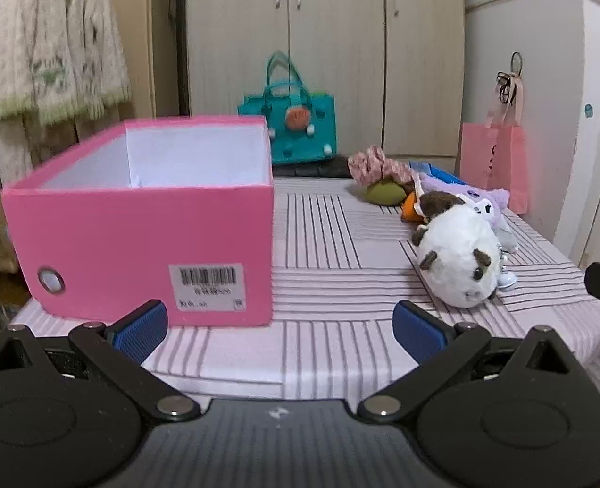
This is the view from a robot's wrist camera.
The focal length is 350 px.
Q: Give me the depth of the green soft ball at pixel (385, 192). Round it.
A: 18 inches
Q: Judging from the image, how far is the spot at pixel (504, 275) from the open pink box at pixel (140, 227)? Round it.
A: 11 inches
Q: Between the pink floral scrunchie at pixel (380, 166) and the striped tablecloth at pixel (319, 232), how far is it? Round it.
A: 5 inches
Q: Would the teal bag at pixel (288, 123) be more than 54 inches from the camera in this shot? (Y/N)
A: N
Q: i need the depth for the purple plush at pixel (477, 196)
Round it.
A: 13 inches
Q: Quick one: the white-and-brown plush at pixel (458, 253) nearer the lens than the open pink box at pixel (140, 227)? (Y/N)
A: N
